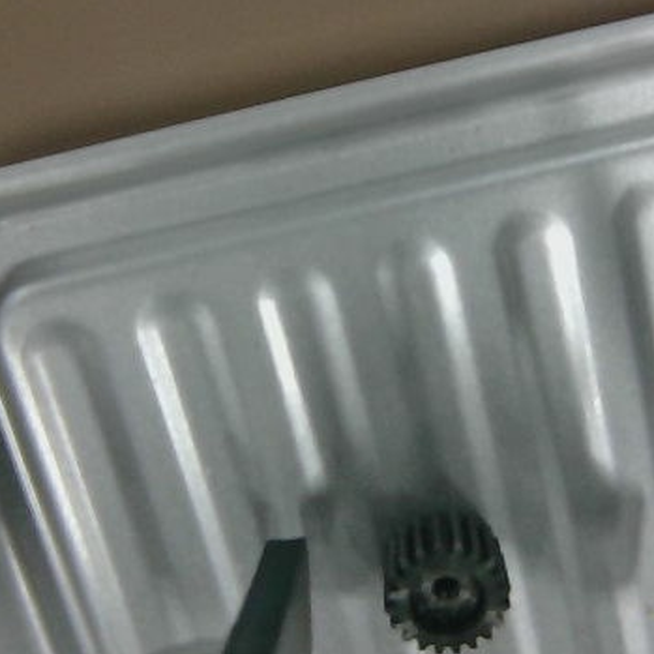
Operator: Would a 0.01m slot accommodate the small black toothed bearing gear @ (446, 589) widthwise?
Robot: No.
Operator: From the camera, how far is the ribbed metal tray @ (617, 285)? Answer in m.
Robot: ~0.146m.
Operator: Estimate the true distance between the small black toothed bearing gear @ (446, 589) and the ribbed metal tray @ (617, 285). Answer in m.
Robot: ~0.060m.
